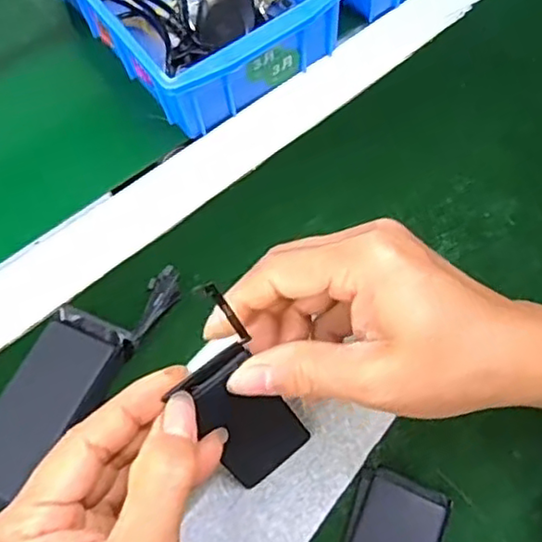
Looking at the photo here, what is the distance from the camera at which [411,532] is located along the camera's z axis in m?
0.29

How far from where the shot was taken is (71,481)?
23.8 cm

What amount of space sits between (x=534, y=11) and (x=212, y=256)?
0.29 meters

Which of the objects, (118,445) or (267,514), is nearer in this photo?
(118,445)

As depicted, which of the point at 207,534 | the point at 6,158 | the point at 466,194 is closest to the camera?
the point at 207,534

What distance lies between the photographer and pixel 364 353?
233 mm

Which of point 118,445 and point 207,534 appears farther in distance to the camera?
point 207,534

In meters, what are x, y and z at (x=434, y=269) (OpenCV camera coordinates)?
(0.063, -0.002, 0.233)

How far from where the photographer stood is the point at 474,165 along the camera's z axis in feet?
1.21

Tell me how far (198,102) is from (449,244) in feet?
0.55

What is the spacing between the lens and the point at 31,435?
0.31 m

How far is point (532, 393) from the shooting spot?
236 mm

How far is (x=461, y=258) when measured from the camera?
0.34 m

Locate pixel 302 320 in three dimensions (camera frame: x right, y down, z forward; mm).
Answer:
(15, 20, 282)

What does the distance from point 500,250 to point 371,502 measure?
15.0 centimetres

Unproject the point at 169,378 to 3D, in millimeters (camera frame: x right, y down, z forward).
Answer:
(-38, 39, 258)

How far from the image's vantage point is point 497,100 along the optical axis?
38.3cm

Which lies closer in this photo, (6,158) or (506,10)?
(506,10)

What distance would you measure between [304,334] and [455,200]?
138 millimetres

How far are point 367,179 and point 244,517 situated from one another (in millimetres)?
190

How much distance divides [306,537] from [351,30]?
319mm

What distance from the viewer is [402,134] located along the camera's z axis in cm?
38.0

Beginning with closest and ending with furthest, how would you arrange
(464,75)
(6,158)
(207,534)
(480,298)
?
(480,298) < (207,534) < (464,75) < (6,158)
